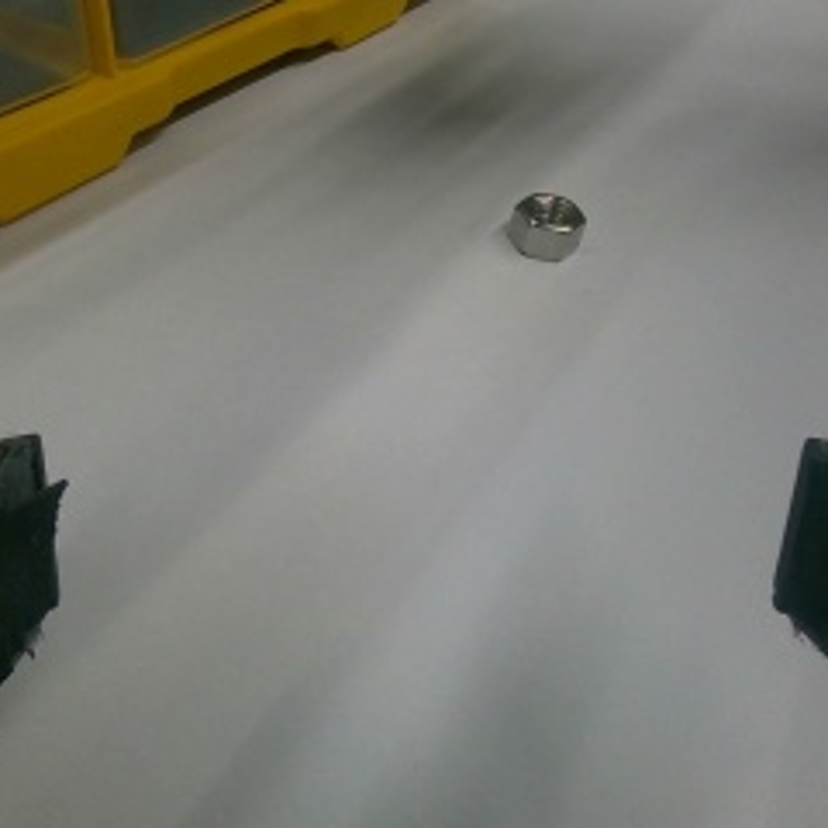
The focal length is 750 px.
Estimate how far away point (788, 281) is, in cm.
25.0
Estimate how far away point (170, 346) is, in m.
0.20
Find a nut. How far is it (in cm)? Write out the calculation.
Pixel: (550, 222)
Edge pixels: (511, 215), (576, 237)
Size in the image = sqrt((576 - 511)^2 + (237 - 215)^2) = 69 px
Physical size: about 2.2 cm
Distance from the camera = focal length * physical size / size in the image = 750 * 2.2 / 69 = 23.9 cm
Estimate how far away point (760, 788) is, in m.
0.14
